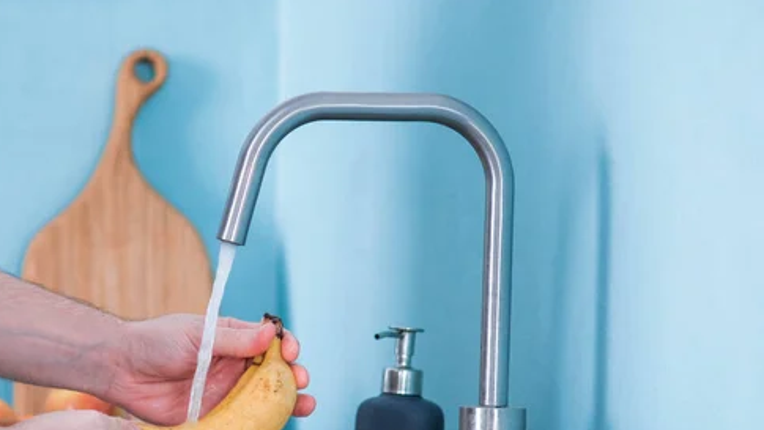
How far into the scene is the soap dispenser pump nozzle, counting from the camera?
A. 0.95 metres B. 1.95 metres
B.

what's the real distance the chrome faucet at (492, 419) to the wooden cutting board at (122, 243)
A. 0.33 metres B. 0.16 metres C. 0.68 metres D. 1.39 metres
C.

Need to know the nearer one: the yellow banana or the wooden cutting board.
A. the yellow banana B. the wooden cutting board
A.

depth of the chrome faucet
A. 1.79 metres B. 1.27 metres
A.

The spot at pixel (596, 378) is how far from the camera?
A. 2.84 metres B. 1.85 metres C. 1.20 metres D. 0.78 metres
B.

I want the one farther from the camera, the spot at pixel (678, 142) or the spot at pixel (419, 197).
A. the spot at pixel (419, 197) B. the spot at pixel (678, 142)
A.

